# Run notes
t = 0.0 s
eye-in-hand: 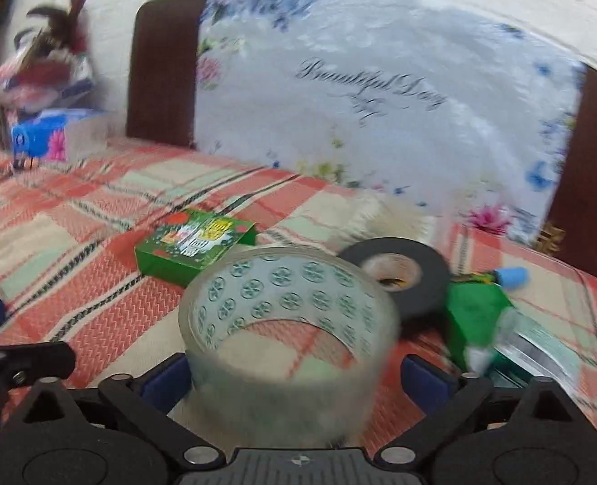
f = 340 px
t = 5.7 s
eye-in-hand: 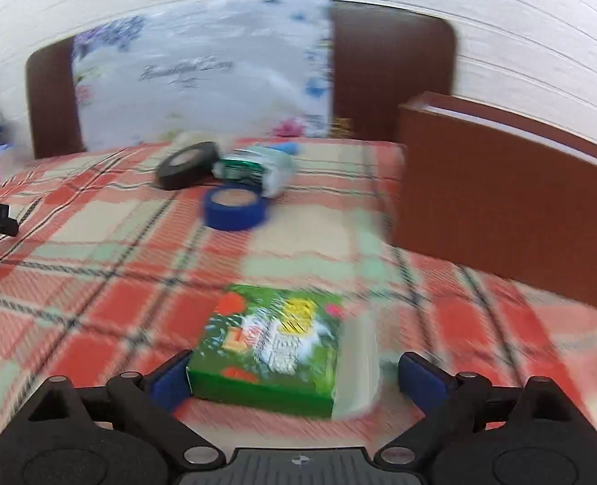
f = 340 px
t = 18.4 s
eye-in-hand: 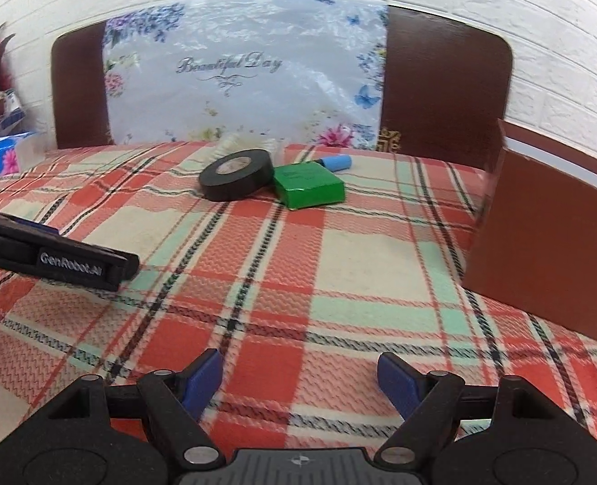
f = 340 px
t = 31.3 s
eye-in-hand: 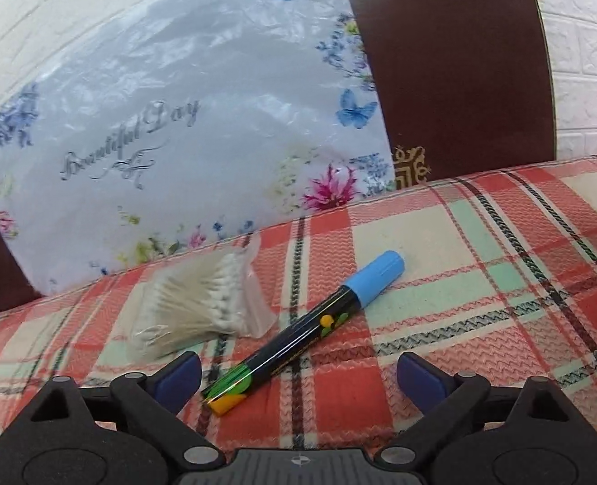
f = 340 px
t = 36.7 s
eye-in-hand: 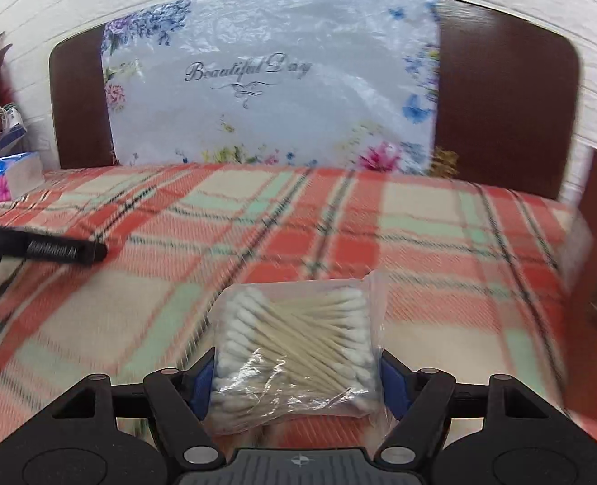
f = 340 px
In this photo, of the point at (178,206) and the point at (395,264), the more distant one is the point at (178,206).
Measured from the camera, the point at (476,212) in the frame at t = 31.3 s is 8 inches away.
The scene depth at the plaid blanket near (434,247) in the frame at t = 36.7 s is 9 inches.
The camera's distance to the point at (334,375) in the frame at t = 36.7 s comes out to 4 inches.
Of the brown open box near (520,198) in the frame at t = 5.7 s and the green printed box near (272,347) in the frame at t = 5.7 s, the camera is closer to the green printed box.
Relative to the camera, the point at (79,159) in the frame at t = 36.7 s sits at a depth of 19 inches.
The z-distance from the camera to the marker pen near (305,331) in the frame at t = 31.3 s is 6 inches.
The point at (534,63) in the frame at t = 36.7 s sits 11 inches from the camera.
